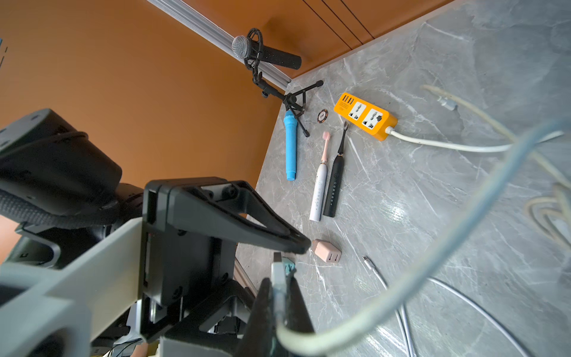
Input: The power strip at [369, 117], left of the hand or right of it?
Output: Right.
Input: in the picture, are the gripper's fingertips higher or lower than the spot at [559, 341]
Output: Higher.
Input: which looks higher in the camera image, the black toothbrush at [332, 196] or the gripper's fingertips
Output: The black toothbrush at [332, 196].
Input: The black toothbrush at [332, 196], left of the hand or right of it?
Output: Right.
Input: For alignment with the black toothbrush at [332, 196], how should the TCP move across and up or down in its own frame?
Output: Right by 11.6 cm, down by 15.6 cm.
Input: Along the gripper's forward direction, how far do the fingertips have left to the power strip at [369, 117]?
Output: 35.7 cm.
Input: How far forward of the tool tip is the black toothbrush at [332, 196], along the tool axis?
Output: 32.3 cm.
